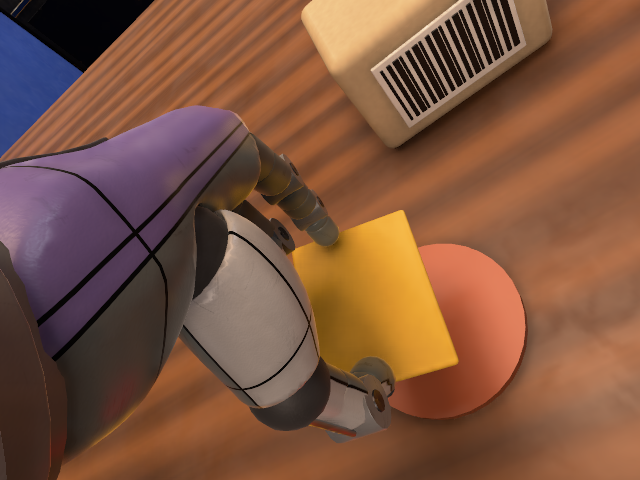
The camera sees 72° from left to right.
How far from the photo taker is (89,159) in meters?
0.076

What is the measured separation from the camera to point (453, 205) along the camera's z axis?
28.0 cm

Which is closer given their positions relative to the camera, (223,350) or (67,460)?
(67,460)

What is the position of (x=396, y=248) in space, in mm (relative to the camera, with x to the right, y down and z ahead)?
(35, 4, 200)

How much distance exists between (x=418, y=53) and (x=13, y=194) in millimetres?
249

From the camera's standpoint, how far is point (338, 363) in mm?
179

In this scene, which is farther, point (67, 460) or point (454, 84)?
point (454, 84)

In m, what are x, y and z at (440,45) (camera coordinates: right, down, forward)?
(0.072, -0.117, 0.264)

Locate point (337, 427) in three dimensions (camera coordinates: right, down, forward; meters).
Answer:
(0.005, 0.053, 0.125)

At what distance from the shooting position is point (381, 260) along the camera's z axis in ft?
0.655

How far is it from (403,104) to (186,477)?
29.6cm

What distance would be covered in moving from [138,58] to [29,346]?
2.702ft

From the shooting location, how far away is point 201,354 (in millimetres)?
96

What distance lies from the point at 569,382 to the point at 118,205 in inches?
8.37

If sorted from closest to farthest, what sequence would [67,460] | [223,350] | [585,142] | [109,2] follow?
[67,460]
[223,350]
[585,142]
[109,2]

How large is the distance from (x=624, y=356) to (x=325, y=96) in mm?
308

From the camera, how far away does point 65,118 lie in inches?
33.31

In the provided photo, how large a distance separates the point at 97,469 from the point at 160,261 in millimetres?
381

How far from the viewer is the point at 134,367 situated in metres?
0.067

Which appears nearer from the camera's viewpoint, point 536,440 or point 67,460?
point 67,460

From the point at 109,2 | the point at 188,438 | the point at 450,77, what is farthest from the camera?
the point at 109,2

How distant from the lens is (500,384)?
0.215 metres

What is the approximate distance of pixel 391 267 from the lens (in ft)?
0.641
